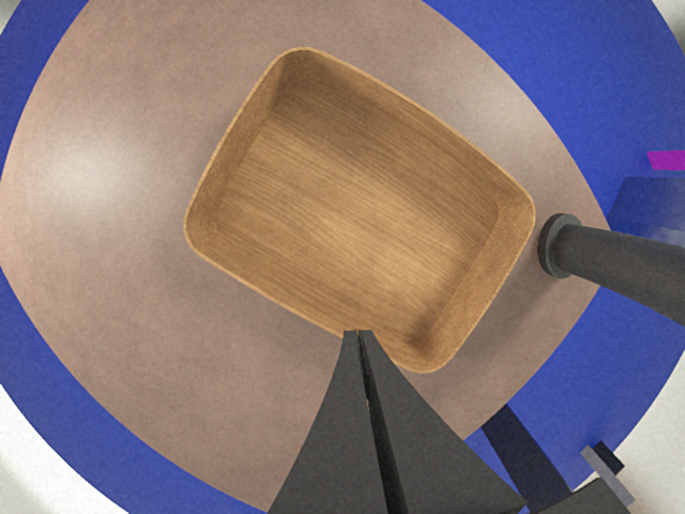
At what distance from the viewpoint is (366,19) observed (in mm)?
244

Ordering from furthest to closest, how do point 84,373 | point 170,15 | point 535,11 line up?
point 535,11 > point 84,373 > point 170,15

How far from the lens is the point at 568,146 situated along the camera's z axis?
960 mm

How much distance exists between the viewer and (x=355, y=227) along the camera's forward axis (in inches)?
11.46

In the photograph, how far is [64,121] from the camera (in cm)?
24.4

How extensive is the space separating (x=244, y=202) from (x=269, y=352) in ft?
0.60

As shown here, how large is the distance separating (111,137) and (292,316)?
351 millimetres

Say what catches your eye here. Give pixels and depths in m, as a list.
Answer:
- bin (359, 210): 0.288 m

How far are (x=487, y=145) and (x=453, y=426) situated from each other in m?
0.41

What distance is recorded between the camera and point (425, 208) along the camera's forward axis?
0.947ft

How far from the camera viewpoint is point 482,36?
0.86 meters

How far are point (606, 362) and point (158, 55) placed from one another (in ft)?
8.53

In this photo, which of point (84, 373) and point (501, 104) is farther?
point (84, 373)

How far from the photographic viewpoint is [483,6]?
81.6 centimetres

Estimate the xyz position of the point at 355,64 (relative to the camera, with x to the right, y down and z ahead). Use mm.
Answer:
(15, -215, 257)

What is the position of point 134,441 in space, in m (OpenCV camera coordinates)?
(-1.498, 1.328, 1.264)

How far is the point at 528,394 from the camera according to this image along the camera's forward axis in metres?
1.23

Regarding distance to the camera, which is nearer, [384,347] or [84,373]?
[384,347]
